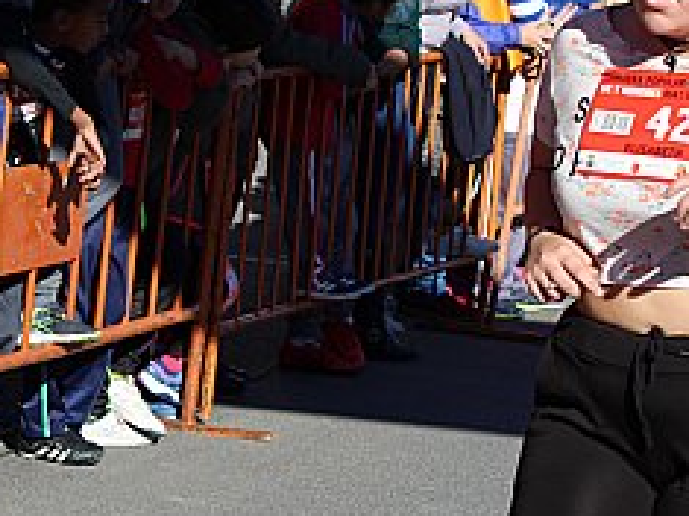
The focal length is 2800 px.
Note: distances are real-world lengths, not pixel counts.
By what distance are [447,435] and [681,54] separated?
4.97 meters

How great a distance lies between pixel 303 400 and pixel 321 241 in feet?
2.08

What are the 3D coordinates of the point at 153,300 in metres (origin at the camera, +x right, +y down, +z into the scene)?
(-0.62, 0.14, 9.14)

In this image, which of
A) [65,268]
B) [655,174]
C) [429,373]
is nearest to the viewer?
[655,174]

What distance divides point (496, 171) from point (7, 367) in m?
3.89

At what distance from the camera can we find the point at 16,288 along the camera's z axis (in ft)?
27.6

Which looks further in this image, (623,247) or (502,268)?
(502,268)

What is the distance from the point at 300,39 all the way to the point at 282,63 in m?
0.13

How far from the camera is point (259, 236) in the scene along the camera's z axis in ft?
35.6

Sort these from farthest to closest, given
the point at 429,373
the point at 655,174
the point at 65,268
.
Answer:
the point at 429,373, the point at 65,268, the point at 655,174

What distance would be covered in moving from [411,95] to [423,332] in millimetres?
1125

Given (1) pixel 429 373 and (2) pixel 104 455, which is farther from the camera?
(1) pixel 429 373

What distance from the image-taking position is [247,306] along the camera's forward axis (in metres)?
10.1

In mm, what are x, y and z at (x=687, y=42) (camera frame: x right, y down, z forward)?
(554, -348, 4607)

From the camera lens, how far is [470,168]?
11504 millimetres

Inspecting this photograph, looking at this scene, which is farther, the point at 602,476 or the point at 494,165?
the point at 494,165

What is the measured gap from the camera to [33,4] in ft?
28.3

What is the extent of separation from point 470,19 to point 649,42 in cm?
691

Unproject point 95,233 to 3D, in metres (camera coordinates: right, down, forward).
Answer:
(-0.79, -0.08, 8.84)

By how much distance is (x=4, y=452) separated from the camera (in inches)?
346

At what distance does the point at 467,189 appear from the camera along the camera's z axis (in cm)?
1145

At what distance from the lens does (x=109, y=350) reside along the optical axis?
29.4 ft

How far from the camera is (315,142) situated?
10.1 meters
